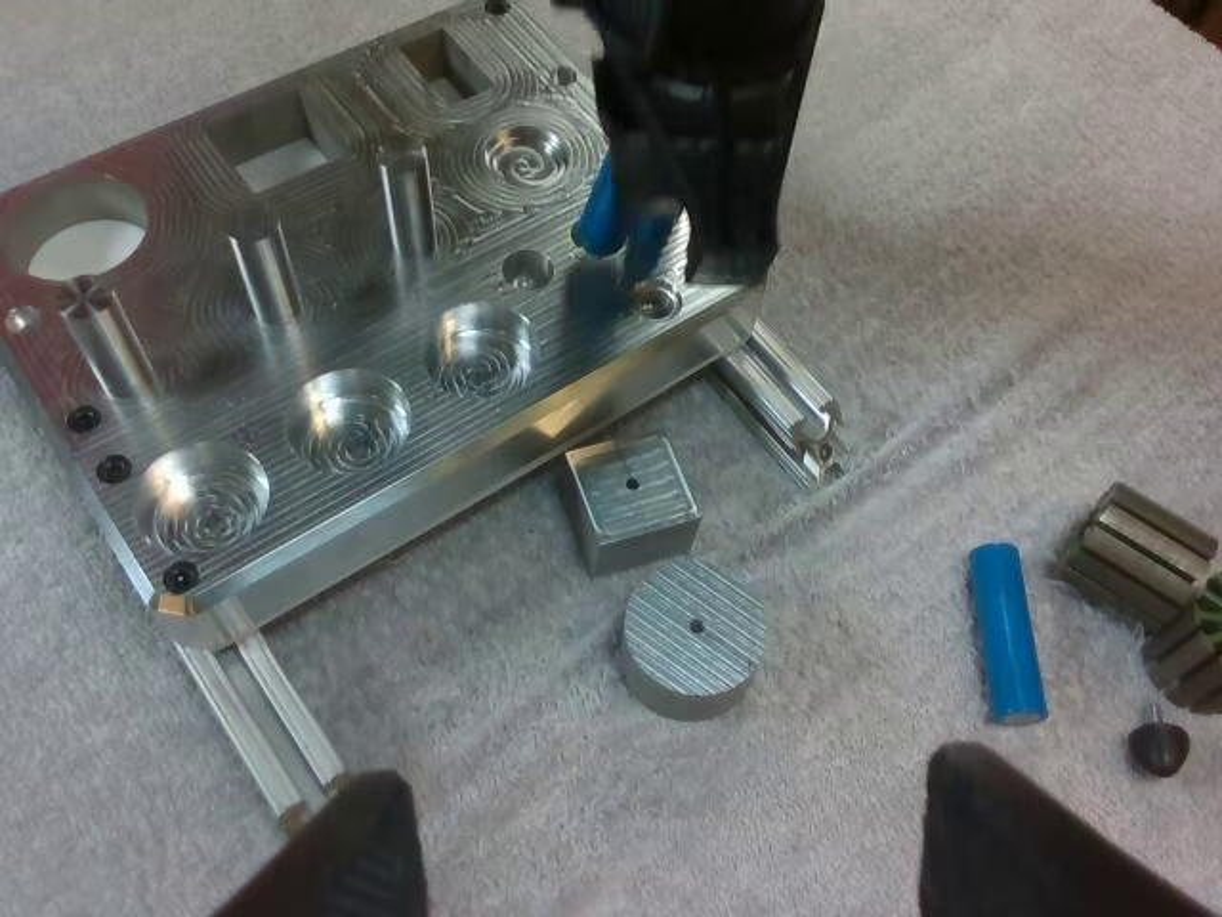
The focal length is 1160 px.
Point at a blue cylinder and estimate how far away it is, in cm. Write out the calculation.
Location: (995, 564)
Edge pixels: (993, 543), (1020, 722)
Apparent span = √((1020 - 993)² + (722 - 543)²) = 181 px
Real span ≈ 6.6 cm
Distance from the camera = focal length × real span / apparent span = 1160 × 6.6 / 181 = 42.3 cm
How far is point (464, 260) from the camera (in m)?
0.42
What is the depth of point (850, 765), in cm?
40.4
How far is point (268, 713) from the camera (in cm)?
37.5
